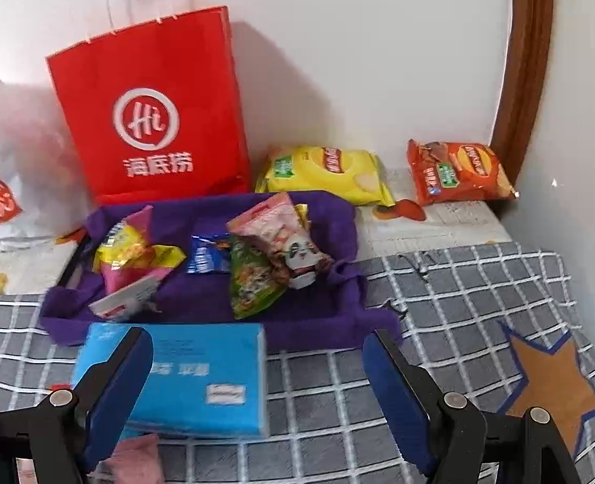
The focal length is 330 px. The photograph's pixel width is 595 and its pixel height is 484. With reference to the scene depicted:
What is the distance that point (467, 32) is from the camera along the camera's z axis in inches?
15.23

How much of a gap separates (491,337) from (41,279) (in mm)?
567

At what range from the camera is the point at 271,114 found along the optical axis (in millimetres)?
468

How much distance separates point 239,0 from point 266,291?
1.227 feet

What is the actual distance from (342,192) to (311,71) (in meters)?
0.184

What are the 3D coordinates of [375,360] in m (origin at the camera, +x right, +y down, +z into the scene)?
(0.027, 0.040, 0.104)

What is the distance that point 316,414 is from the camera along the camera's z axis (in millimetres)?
245

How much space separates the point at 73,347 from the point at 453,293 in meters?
0.423

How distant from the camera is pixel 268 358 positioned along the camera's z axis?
0.284 meters

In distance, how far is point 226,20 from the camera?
29.9cm

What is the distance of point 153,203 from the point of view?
0.413 meters

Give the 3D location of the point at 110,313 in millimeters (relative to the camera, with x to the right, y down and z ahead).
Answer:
(-167, 65, 253)

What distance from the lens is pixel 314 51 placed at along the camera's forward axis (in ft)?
1.334

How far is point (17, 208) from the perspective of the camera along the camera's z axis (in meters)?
0.339

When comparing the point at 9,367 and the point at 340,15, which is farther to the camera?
the point at 340,15

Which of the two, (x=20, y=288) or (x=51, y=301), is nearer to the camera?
(x=51, y=301)
